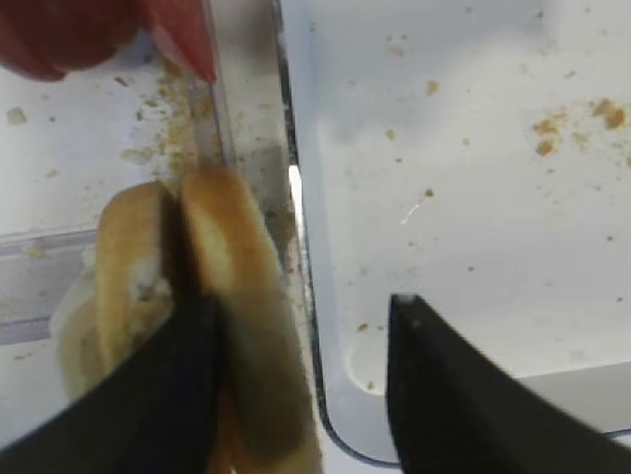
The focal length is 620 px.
The depth of the spot at (124, 118) is 18.7 centimeters.
The depth of the spot at (240, 9) is 17.7 centimeters.
The depth of the spot at (627, 118) is 20.1 centimeters.
The depth of the spot at (572, 57) is 19.1 centimeters.
